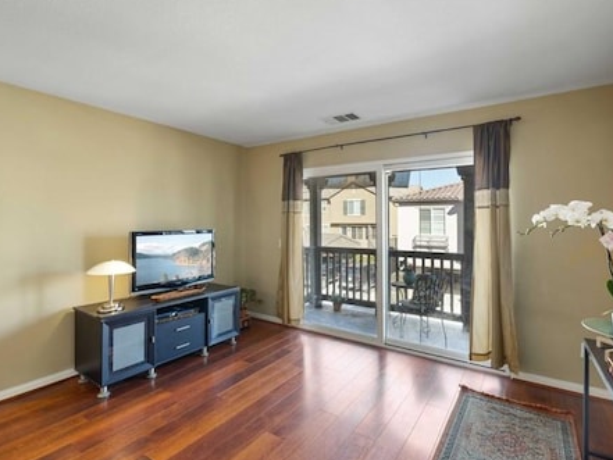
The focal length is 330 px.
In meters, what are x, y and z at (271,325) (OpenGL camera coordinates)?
(-0.44, -1.28, -4.30)

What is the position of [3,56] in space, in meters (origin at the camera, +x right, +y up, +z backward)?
(-1.96, 1.12, -2.31)

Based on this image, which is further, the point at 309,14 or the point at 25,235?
the point at 25,235

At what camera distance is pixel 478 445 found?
6.20 ft

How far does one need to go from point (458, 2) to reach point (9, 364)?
12.9 feet

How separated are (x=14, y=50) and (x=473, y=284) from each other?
148 inches

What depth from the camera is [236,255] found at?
469cm

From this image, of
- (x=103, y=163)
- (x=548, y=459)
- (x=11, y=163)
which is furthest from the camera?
(x=103, y=163)

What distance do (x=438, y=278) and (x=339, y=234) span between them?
1288mm

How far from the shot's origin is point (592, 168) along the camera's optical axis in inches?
96.2

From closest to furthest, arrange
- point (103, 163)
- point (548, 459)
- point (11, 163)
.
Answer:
point (548, 459), point (11, 163), point (103, 163)

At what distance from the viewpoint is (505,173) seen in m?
2.71

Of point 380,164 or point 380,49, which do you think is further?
point 380,164

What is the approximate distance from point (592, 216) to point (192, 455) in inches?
100

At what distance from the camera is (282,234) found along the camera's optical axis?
4.18m

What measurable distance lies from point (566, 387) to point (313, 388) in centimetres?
207

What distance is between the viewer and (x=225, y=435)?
208cm

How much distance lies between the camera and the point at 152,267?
335cm

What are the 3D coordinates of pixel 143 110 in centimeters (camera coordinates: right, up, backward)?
(-156, 115, -333)

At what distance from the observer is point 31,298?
2.82 m

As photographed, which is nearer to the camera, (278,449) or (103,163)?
(278,449)

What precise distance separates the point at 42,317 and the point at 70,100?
6.20 ft

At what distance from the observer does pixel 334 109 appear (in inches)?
125
